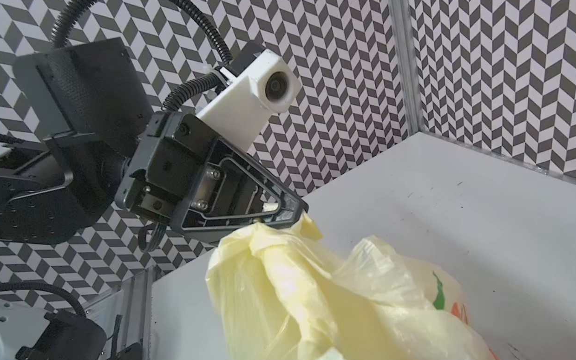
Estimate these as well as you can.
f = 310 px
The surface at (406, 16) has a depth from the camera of 0.704 metres.
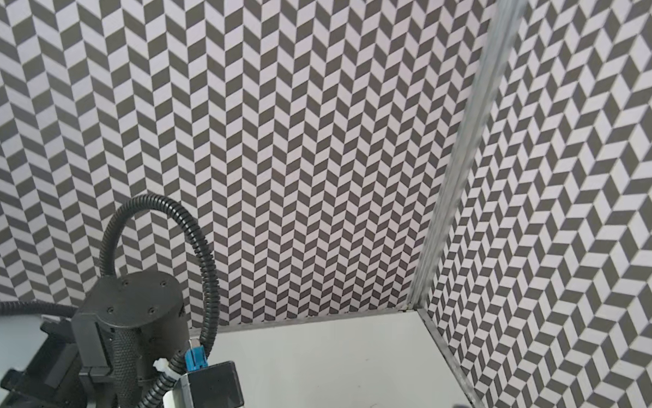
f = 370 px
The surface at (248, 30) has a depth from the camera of 0.537 metres.
